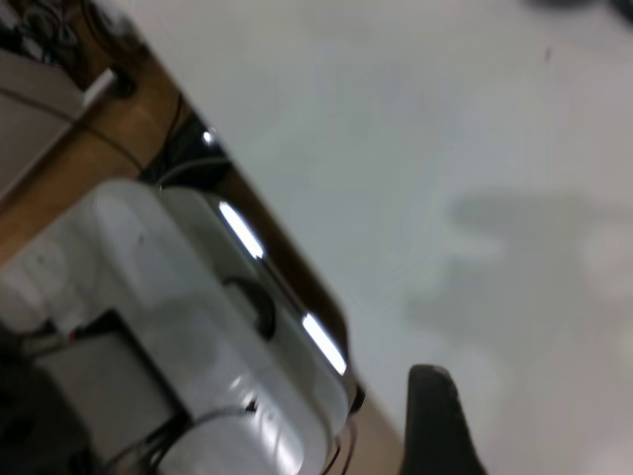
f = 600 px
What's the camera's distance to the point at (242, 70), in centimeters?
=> It's 49.0 centimeters away.
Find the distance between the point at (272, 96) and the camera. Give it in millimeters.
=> 486 millimeters.
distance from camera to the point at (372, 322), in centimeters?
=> 48.0 centimeters from the camera.
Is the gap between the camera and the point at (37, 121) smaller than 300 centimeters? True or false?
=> True
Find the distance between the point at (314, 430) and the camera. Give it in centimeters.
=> It's roughly 77.2 centimeters from the lens.
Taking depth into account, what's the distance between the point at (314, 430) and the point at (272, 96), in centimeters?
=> I'd say 46.0 centimeters.
